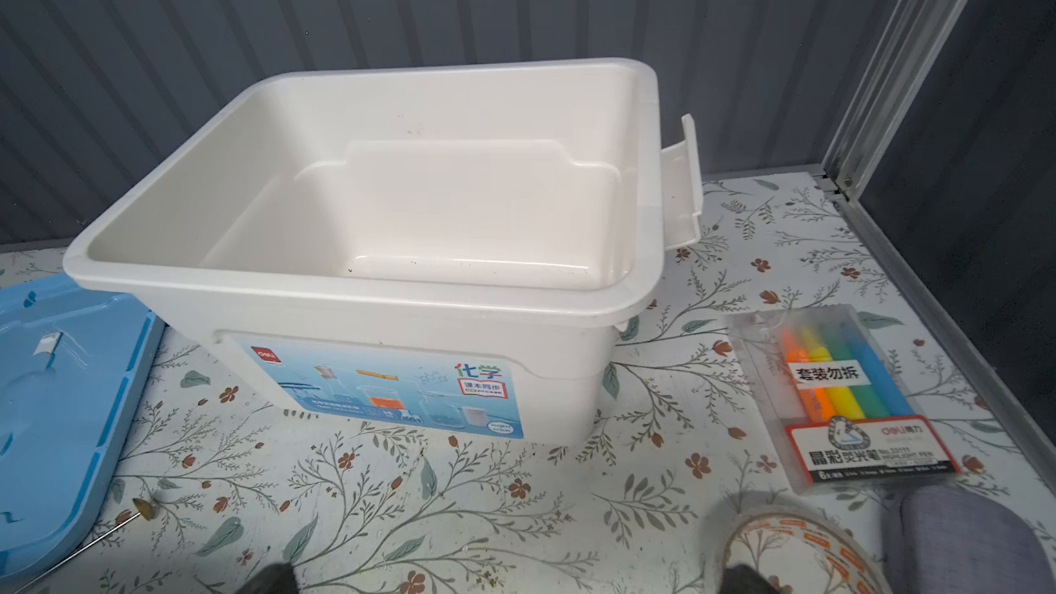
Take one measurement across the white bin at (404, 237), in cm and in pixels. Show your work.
True size ≈ 25.6 cm
Edges: (360, 417), (403, 69)
Apparent size = √((403 − 360)² + (417 − 69)²) = 351 px
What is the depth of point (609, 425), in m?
0.333
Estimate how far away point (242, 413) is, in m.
0.379
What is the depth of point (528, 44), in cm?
43.8
